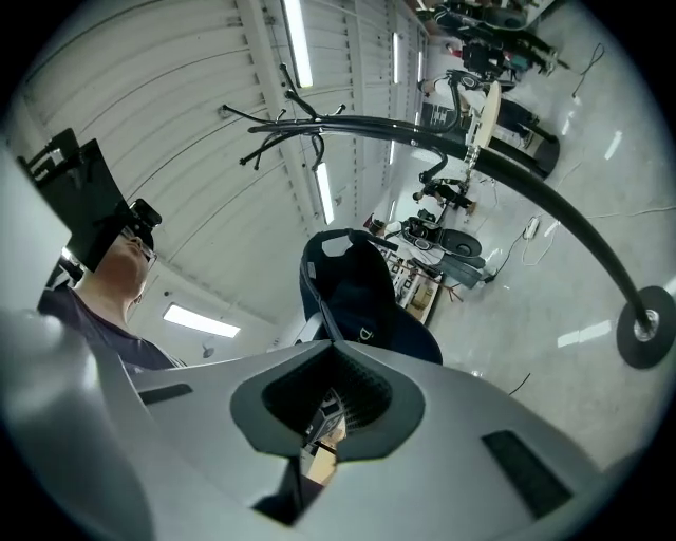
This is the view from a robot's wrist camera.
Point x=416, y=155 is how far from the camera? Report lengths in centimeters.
I'd say 480.7 cm.
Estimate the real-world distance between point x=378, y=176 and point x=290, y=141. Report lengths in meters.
Just about 3.758 m.
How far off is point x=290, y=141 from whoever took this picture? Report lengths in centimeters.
Close to 153.3 cm.
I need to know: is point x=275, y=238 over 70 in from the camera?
Yes
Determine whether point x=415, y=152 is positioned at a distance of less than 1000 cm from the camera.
Yes
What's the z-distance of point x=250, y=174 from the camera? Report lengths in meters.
Its depth is about 1.538 m.
